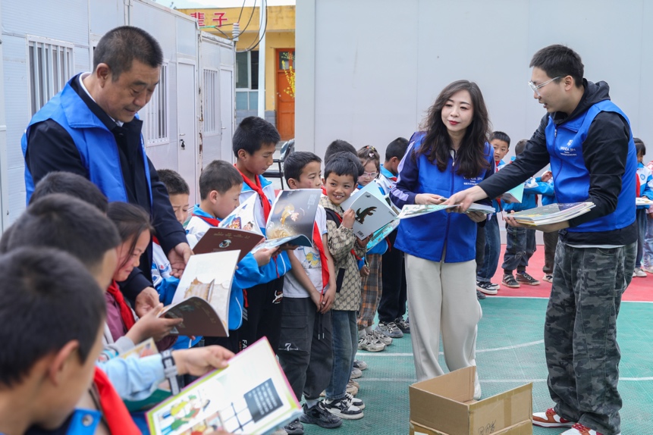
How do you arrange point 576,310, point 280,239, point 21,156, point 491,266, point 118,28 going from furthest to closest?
point 491,266
point 21,156
point 576,310
point 280,239
point 118,28

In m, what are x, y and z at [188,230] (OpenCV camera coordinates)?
(-0.65, 0.06, 3.20)

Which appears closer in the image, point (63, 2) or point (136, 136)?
point (136, 136)

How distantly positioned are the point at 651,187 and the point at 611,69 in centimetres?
237

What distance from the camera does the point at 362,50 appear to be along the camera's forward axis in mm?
9617

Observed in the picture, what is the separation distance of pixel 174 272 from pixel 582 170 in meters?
2.04

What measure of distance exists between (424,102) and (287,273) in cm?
667

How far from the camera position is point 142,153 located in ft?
8.50

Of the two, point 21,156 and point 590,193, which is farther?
point 21,156

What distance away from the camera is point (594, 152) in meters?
3.21

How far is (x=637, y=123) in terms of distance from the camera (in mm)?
9430

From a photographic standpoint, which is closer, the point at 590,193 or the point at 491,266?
the point at 590,193

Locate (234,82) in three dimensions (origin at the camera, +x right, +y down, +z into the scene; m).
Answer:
(-1.75, -2.57, 12.96)

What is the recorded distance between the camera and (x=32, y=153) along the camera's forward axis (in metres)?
2.30

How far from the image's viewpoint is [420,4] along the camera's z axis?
946cm

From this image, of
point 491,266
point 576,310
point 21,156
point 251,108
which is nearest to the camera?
point 576,310

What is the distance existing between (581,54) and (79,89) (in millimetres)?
8481

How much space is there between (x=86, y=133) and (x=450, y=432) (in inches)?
76.0

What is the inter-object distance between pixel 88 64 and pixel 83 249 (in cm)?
565

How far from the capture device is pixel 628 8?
921cm

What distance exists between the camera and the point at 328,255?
3.60 metres

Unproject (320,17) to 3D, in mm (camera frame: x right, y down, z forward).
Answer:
(-85, -2814, 9578)

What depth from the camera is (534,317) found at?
6023mm
